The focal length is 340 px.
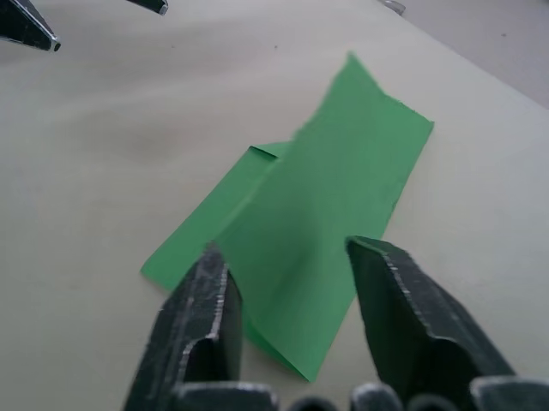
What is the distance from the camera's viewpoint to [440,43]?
256 mm

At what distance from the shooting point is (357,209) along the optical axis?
0.447 ft

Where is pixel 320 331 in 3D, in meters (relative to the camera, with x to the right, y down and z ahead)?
(0.015, 0.042, 0.110)

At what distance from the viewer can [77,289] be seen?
128 millimetres

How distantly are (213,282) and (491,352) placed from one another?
5.5cm

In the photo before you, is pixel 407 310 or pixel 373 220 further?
pixel 373 220

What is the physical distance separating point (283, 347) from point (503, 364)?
0.062m

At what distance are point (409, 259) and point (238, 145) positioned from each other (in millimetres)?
120

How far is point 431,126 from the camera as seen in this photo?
0.187 m

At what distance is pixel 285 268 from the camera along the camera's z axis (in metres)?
0.105

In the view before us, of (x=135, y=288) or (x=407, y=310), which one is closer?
(x=407, y=310)

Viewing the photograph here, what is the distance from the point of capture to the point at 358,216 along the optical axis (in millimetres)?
135

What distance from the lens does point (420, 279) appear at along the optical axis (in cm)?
7.0

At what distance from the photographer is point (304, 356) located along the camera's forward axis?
10.7 cm

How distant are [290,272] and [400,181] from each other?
3.14 inches

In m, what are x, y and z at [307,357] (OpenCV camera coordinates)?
(0.010, 0.050, 0.107)

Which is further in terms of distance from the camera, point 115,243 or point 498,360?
point 115,243

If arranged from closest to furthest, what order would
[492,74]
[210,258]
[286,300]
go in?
[210,258]
[286,300]
[492,74]

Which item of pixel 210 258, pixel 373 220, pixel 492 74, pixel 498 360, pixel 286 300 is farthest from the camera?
pixel 492 74

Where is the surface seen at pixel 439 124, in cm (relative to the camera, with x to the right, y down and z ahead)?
(9.5, -4.5, 19.2)

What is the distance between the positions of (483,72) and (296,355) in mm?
235

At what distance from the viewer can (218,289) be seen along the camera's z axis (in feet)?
0.230
